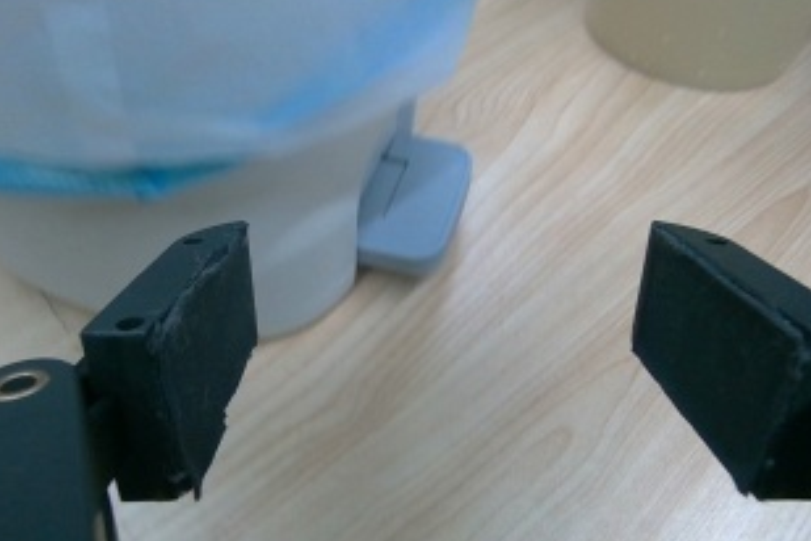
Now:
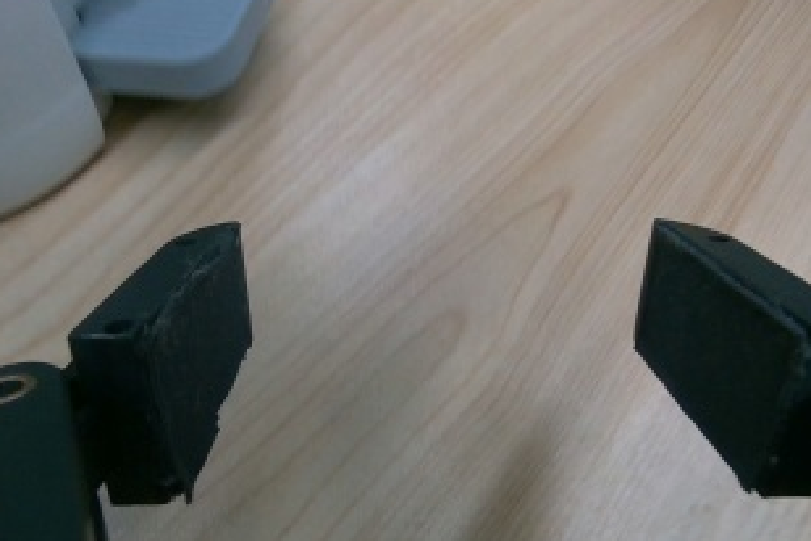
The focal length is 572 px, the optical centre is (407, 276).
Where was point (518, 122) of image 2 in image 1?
[616, 296]
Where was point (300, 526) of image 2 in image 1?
out of view
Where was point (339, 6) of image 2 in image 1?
[496, 195]
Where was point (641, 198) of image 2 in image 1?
hidden
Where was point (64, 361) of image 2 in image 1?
[331, 429]
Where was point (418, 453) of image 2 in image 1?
[538, 516]
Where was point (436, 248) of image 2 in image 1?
[555, 383]
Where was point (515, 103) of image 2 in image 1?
[615, 281]
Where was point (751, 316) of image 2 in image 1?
on the gripper
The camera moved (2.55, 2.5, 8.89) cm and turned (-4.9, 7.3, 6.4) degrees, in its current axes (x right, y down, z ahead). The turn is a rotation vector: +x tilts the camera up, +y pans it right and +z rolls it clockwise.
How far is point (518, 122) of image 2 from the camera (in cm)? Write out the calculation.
Same point in image 1: (616, 296)
Lens distortion: small
Corrected for the turn = (616, 296) rotated by (4.9, -7.3, -6.4) degrees = (535, 229)
Shift in y = 229 - 122 = 107 px
Pixels from centre = 229 - 276 = -47 px
Depth = (focal length × move down - pixels from centre × move ahead) / shift = (572 × 2.5 - (-47) × 8.89) / 107 = (1430 - (-417.83)) / 107 = 1847.83 / 107 = 17.3 cm
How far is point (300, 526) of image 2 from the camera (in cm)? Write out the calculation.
Same point in image 1: out of view, so can't triangulate
Depth by eye ≈ 11.2 cm
